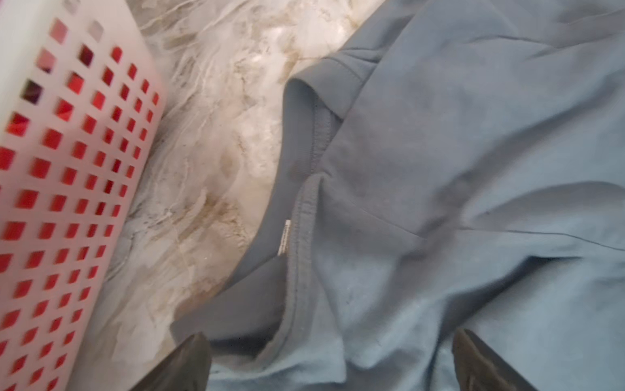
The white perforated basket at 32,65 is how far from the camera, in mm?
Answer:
83 mm
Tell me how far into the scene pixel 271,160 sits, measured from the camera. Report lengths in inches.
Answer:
7.0 in
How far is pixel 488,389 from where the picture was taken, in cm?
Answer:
6.9 cm
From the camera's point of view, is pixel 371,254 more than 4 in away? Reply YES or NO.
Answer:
YES
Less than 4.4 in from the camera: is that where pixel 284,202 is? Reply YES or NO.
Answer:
NO
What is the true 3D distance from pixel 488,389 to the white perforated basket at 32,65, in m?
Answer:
0.150 m
